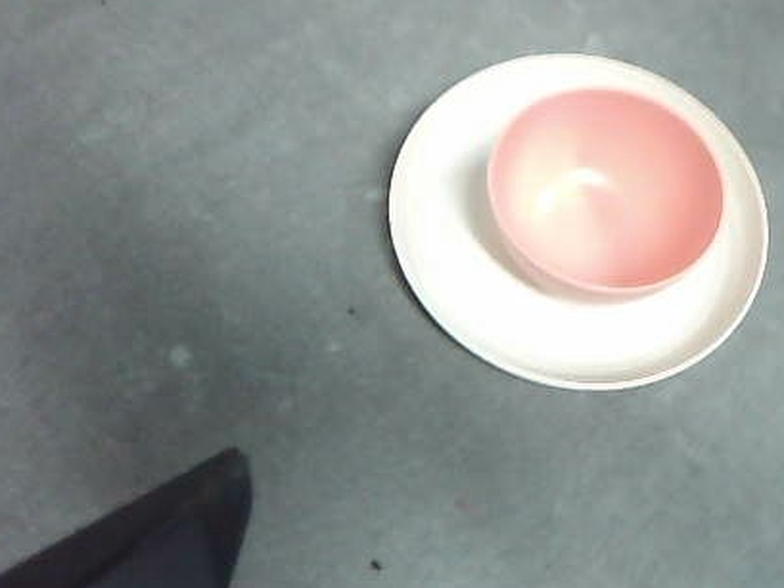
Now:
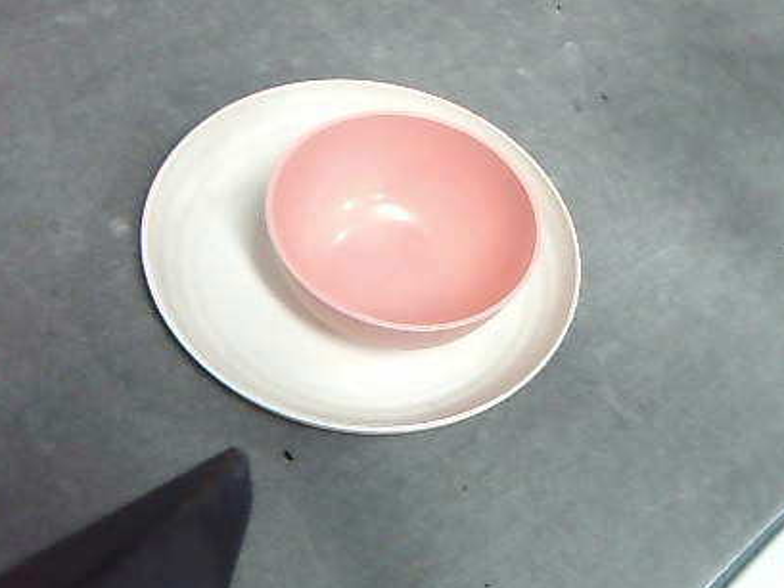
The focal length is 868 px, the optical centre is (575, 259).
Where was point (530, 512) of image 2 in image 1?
[613, 583]
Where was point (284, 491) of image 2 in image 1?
out of view
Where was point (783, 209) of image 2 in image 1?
out of view
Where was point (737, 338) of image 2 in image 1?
out of view
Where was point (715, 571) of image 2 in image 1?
out of view
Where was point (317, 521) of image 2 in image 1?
out of view
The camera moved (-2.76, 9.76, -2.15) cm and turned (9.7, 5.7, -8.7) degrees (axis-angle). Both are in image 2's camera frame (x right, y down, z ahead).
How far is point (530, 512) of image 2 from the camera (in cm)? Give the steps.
Same point in image 1: (613, 583)
Lens distortion: small
Without the rotation = (613, 583) rotated by (-9.7, -5.7, 8.7) degrees = (461, 760)
Disparity in y = 760 - 512 = 248 px
Pixels from centre = 760 - 259 = 501 px
Depth = (focal length · move down - pixels from centre · move ahead) / disparity = (868 · 9.76 - 501 · (-2.15)) / 248 = (8471.68 - (-1077.15)) / 248 = 9548.83 / 248 = 38.5 cm
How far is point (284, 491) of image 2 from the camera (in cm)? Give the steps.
Same point in image 1: out of view, so can't triangulate
Depth ≈ 35.9 cm
